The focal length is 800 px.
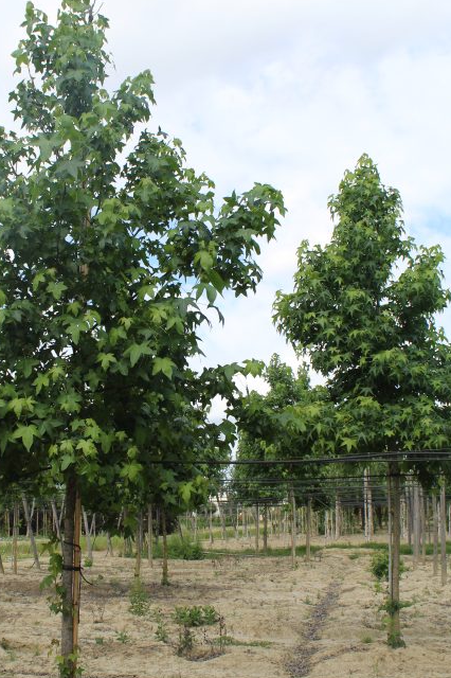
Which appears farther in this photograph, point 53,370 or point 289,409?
point 289,409

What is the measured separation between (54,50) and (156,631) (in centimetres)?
966

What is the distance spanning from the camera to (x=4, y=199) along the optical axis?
556 centimetres

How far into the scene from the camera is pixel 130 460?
586cm

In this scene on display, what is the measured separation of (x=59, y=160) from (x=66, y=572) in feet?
10.6

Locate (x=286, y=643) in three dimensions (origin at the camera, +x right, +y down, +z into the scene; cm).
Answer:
(98, 491, 1269)

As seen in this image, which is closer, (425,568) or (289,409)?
(289,409)

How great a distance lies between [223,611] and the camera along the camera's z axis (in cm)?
1547

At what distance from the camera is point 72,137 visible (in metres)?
5.47

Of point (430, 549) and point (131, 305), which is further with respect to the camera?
point (430, 549)

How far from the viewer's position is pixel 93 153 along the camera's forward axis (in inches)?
228

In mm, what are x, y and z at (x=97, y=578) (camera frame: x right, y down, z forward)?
(-3578, 6727, 22012)

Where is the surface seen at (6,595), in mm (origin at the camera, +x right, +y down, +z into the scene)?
(-5090, 5977, 18200)

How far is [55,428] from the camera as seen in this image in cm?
571

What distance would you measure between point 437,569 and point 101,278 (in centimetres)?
2317

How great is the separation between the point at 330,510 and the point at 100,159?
121 feet

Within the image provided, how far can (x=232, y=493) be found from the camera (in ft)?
103

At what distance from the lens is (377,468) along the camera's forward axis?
49.9 ft

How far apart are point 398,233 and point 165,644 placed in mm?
7119

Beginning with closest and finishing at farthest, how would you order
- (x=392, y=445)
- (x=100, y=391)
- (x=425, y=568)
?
(x=100, y=391)
(x=392, y=445)
(x=425, y=568)

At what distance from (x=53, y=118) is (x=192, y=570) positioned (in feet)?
72.7

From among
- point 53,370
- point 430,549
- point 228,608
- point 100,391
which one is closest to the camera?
point 53,370

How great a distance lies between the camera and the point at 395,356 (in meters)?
10.8
